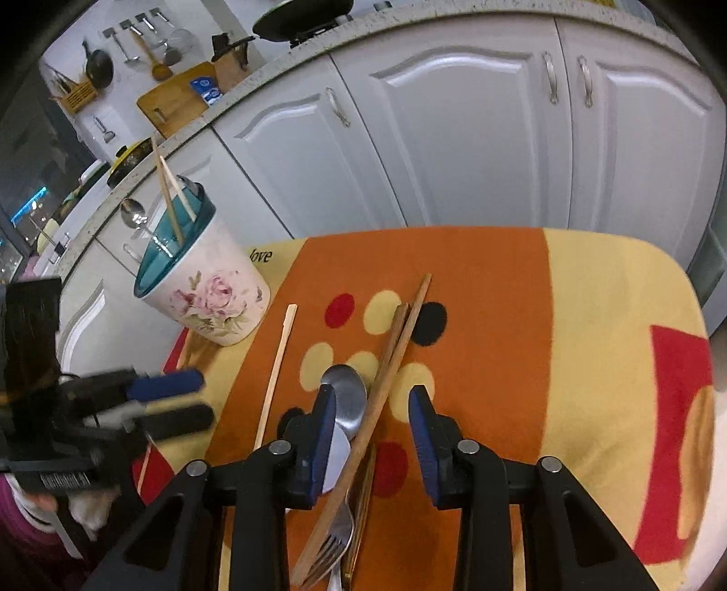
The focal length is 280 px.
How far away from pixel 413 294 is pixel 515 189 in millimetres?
507

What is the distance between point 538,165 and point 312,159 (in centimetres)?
55.4

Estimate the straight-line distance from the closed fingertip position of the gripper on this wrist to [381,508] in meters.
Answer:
0.07

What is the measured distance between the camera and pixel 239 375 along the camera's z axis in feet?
0.82

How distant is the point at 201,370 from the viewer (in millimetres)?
279

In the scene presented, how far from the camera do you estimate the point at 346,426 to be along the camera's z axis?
0.17 metres

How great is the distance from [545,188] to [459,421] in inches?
23.24

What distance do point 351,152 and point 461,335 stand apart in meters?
0.60

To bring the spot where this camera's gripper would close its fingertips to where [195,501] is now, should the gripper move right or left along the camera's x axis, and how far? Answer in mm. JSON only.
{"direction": "left", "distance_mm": 44}

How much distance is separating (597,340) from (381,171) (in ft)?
2.06

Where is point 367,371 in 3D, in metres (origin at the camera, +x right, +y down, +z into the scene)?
(0.001, 0.034, 0.197)

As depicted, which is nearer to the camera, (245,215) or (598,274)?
(598,274)

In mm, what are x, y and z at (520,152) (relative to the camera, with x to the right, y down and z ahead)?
(316, -352, 432)

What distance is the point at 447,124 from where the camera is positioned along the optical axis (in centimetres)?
44.8

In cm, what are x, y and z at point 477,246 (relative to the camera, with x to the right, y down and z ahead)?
(9.5, -6.5, 21.9)

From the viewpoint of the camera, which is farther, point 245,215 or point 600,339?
point 245,215

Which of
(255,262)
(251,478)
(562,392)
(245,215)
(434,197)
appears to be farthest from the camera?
(245,215)

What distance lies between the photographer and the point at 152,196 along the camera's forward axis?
1.664 ft

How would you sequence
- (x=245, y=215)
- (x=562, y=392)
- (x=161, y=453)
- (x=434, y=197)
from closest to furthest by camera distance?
1. (x=562, y=392)
2. (x=161, y=453)
3. (x=434, y=197)
4. (x=245, y=215)

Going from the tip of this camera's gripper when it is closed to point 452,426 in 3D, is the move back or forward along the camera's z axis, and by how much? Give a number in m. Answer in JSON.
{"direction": "back", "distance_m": 0.041}

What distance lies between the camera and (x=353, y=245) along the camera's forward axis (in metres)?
0.28

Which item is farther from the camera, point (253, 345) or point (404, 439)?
point (253, 345)

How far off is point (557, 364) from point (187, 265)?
0.28 metres

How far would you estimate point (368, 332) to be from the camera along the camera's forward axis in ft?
0.71

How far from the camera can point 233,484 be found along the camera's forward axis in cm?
6.3

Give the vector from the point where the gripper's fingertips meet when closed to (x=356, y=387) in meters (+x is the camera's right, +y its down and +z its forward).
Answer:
(-0.007, 0.005, 0.051)

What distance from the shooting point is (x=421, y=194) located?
25.27 inches
